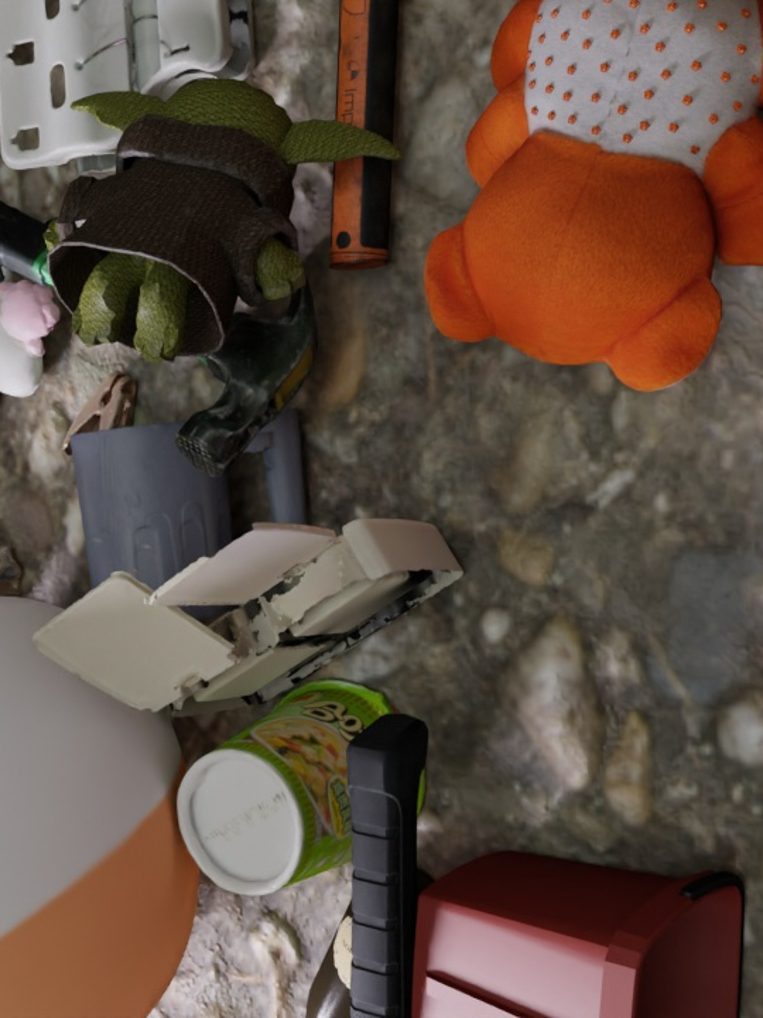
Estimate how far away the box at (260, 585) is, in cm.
61.3
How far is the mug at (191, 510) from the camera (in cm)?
69.8
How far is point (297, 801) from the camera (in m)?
0.60
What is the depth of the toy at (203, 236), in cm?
62.5
